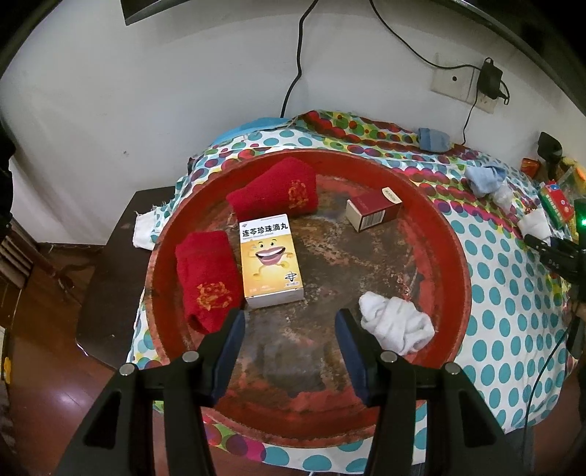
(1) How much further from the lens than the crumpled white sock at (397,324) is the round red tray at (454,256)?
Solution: 3.4 cm
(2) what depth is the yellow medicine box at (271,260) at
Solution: 20.2 cm
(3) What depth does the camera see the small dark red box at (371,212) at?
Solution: 22.8 cm
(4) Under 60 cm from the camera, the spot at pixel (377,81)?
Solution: yes
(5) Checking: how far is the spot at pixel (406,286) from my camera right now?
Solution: 20.9 cm
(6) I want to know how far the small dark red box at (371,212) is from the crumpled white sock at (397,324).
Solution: 12.3 cm
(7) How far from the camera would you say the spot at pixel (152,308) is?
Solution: 17.2 cm
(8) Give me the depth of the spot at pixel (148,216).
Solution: 49.4 cm
